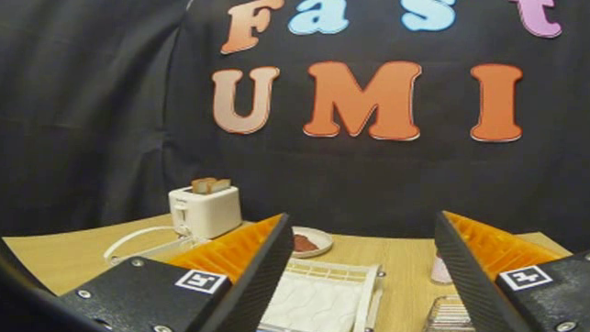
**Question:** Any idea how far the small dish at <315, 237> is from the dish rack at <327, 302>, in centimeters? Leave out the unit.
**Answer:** 25.7

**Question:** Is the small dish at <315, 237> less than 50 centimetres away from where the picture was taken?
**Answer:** No

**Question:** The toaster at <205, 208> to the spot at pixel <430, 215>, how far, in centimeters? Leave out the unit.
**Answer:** 51.5

